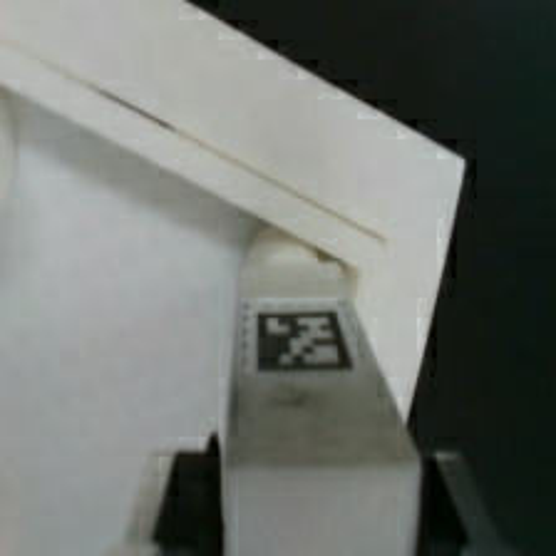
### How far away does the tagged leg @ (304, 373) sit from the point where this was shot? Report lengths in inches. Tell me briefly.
The tagged leg @ (304, 373) has a depth from the camera of 3.0 inches.

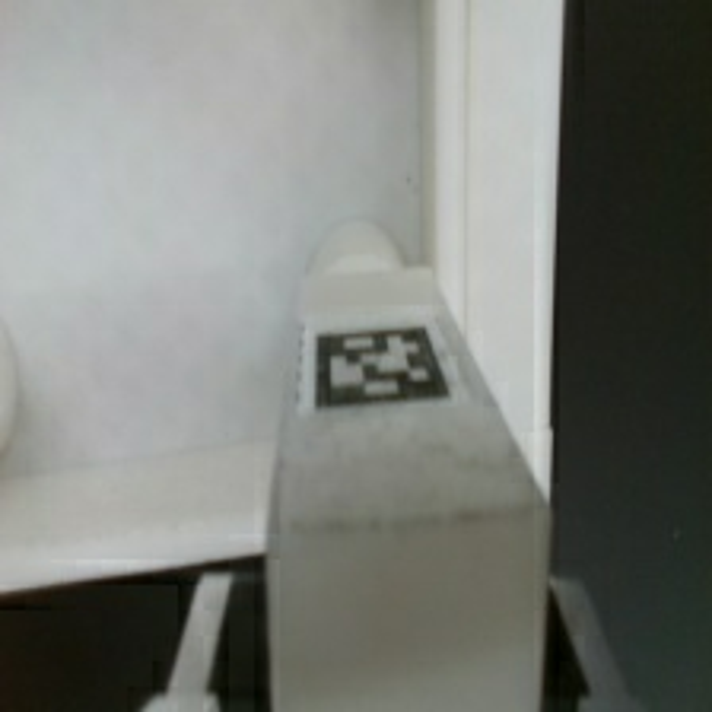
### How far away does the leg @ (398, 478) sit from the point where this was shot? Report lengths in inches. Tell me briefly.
The leg @ (398, 478) has a depth from the camera of 2.6 inches.

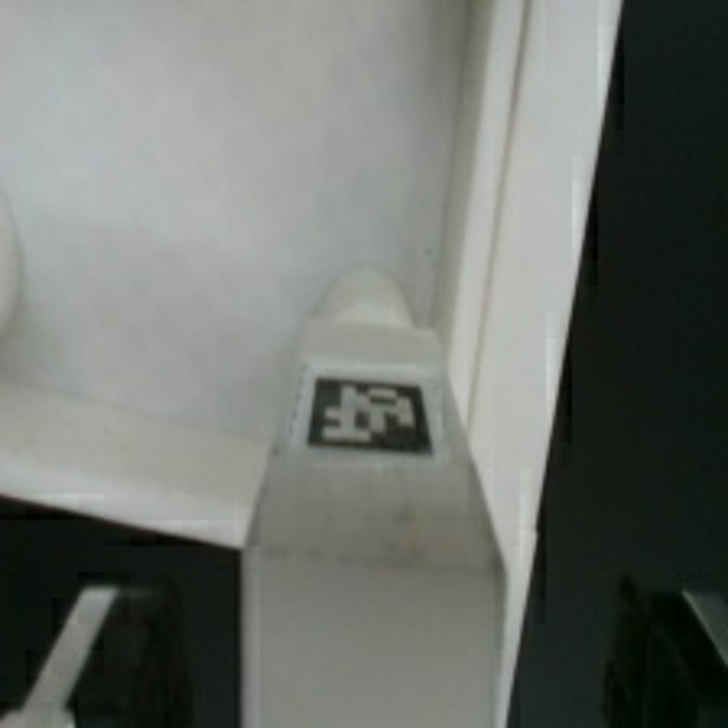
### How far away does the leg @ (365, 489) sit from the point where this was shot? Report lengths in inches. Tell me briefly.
The leg @ (365, 489) has a depth from the camera of 2.8 inches.

